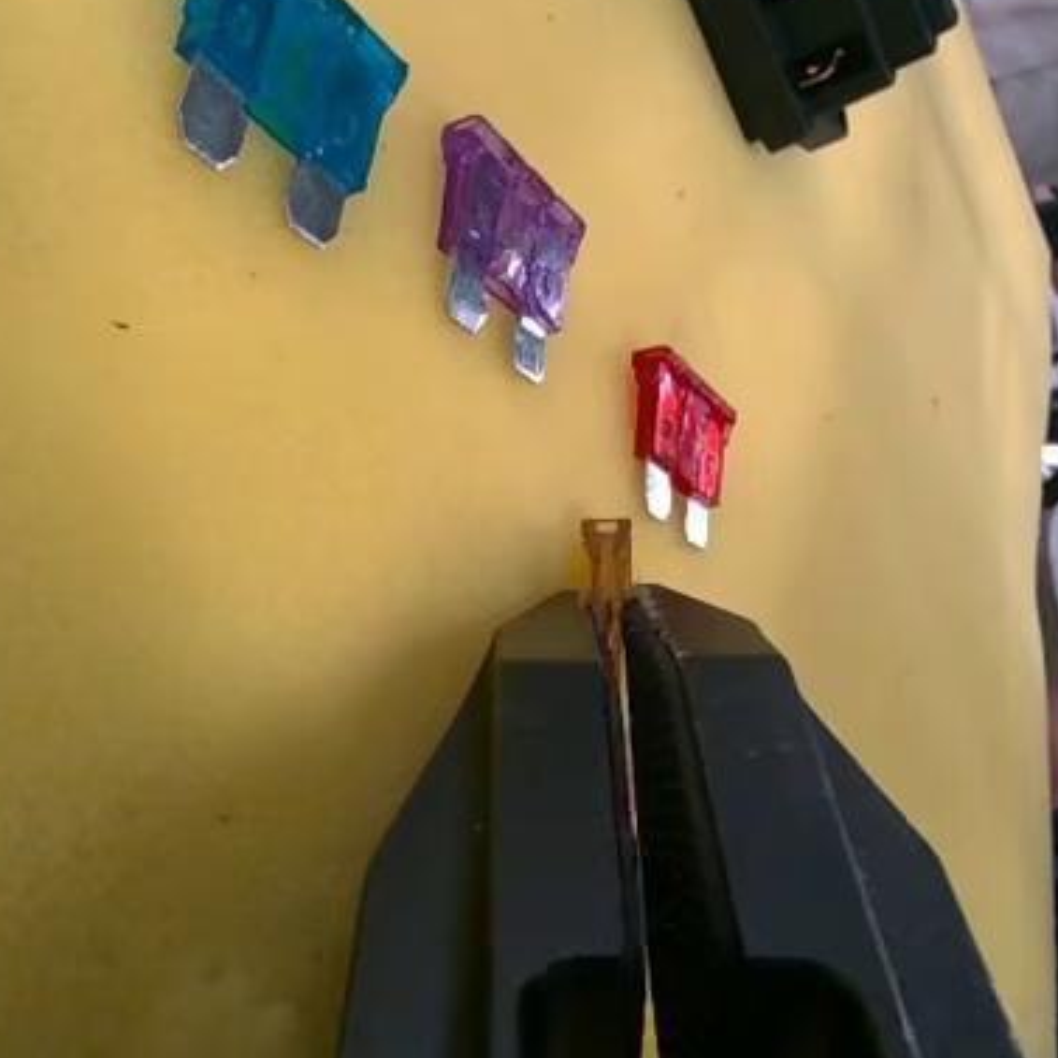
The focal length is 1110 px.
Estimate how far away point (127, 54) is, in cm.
7.8
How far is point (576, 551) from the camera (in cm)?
11.3
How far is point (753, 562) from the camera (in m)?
0.150
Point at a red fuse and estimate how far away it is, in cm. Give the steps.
Pixel: (680, 413)
Edges: (682, 362), (688, 538)
Apparent size = sqrt((688 - 682)^2 + (538 - 362)^2) = 176 px
True size ≈ 2.1 cm
Distance = focal length * true size / apparent size = 1110 * 2.1 / 176 = 13.2 cm
